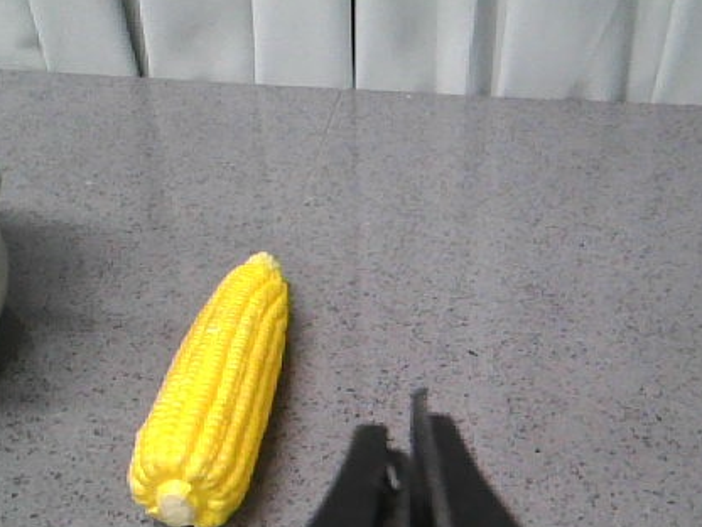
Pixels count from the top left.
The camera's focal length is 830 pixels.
Test: the corn width greater than 0.02 meters?
A. Yes
B. No
A.
What's the z-distance of the corn from the camera?
A. 0.335 meters
B. 0.167 meters
A.
